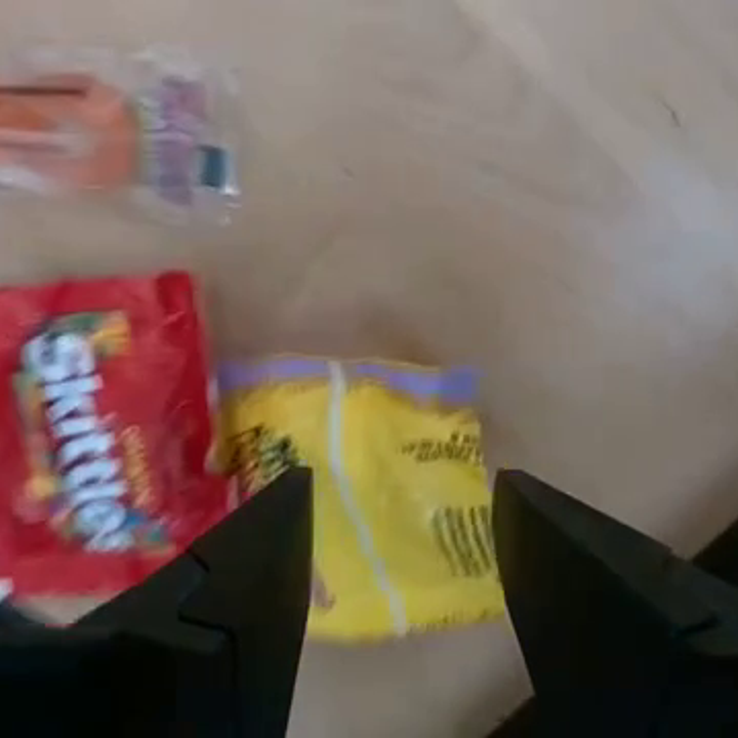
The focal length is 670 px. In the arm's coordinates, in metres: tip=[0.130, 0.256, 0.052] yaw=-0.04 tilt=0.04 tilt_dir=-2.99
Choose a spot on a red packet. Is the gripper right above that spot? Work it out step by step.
Red packet: pixel (74, 429)
Spot straight below the gripper: (397, 397)
Error right in the image ≈ -0.074 m
Error up in the image ≈ -0.011 m
Image right, in the arm's axes = (cos(yaw), sin(yaw)) = (cos(-0.04), sin(-0.04)) = (0.999, -0.040)
Image up, in the arm's axes = (-sin(yaw), cos(yaw)) = (0.040, 0.999)
Move = error right × image right + error up × image up = -0.074 × (0.999, -0.040) + (-0.011) × (0.040, 0.999) = (-0.074, -0.008) m
Target = tip + move = (0.130, 0.256) + (-0.074, -0.008) = (0.056, 0.248) m
Length of the move = √((-0.074)² + (-0.008)²) = 0.074 m
Lined up (within 0.02 m)? 0.074 ≥ 0.02, so no
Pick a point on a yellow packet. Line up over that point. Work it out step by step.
Yellow packet: pixel (382, 511)
Spot straight below the gripper: (397, 397)
Error right in the image ≈ -0.002 m
Error up in the image ≈ -0.026 m
Image right, in the arm's axes = (cos(yaw), sin(yaw)) = (cos(-0.04), sin(-0.04)) = (0.999, -0.040)
Image up, in the arm's axes = (-sin(yaw), cos(yaw)) = (0.040, 0.999)
Move = error right × image right + error up × image up = -0.002 × (0.999, -0.040) + (-0.026) × (0.040, 0.999) = (-0.003, -0.026) m
Target = tip + move = (0.130, 0.256) + (-0.003, -0.026) = (0.127, 0.230) m
Length of the move = √((-0.003)² + (-0.026)²) = 0.026 m
Lined up already (within 0.02 m)? 0.026 ≥ 0.02, so no
